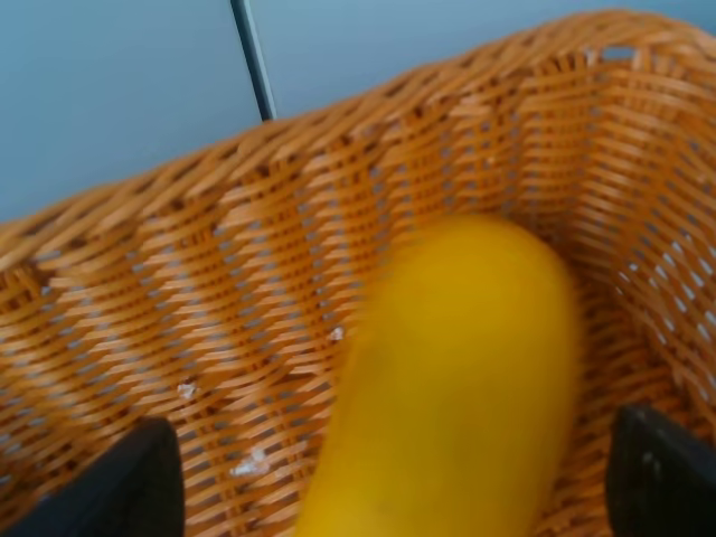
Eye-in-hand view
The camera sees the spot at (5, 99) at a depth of 26.6 centimetres.
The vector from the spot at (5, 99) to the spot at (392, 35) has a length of 15.9 centimetres.
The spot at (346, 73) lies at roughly 29.9 centimetres from the camera.
